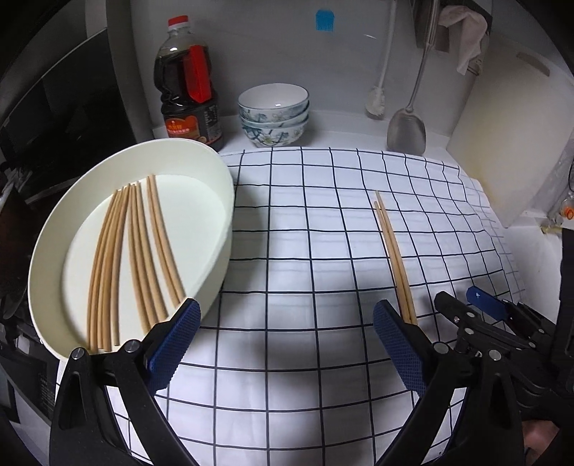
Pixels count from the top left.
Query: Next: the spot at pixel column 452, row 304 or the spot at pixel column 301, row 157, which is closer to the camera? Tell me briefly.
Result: The spot at pixel column 452, row 304 is closer to the camera.
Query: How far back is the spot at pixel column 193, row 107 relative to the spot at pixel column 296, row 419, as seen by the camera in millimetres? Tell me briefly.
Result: My estimate is 129 millimeters.
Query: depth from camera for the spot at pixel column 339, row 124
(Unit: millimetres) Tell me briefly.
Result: That's 415 millimeters.
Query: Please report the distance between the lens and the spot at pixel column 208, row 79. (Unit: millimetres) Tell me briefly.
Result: The spot at pixel column 208, row 79 sits about 250 millimeters away.
